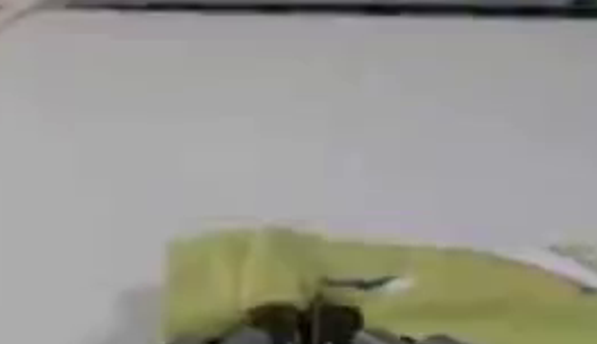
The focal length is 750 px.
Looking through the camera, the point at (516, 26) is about 58 cm away.
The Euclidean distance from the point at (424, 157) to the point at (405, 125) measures 4 cm.
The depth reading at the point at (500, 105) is 44 cm.
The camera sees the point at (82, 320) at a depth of 25 cm.
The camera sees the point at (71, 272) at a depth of 28 cm.
